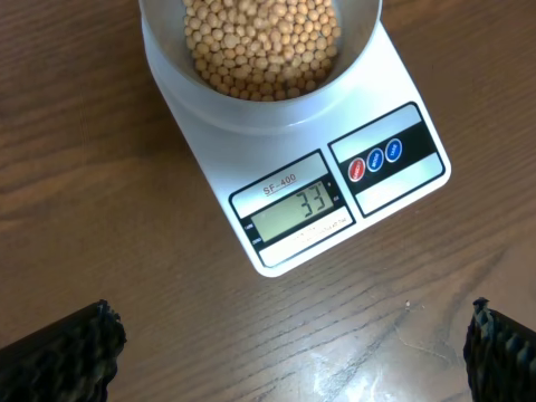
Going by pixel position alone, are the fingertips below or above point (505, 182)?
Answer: The fingertips appear below point (505, 182) in the photo.
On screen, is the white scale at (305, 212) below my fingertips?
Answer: No.
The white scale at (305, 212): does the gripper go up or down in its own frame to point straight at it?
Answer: The gripper should go down.
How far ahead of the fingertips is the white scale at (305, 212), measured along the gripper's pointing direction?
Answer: Close to 140 millimeters.
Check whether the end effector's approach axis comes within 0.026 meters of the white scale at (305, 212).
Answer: No
